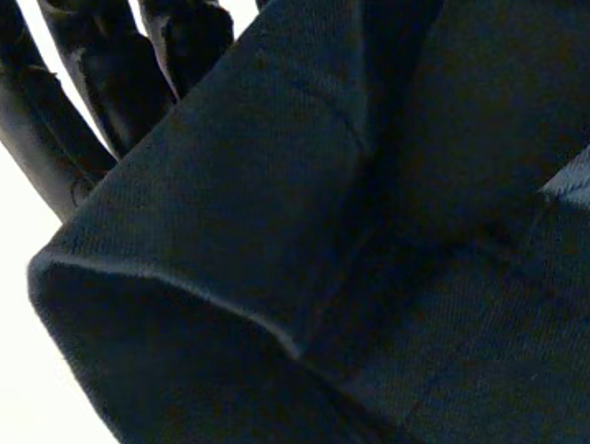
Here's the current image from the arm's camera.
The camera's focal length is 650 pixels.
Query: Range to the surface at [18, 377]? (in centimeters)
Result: ~55.8cm
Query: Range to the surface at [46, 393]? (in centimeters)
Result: ~56.3cm
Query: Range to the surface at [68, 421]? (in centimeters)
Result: ~56.6cm
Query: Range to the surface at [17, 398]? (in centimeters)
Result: ~55.7cm
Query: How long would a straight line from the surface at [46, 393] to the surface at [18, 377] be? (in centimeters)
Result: ~2.9cm
